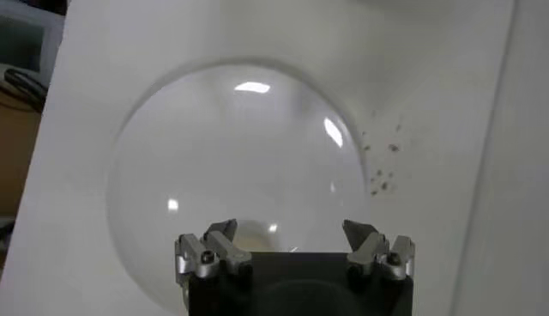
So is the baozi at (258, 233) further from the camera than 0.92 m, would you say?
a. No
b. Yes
a. No
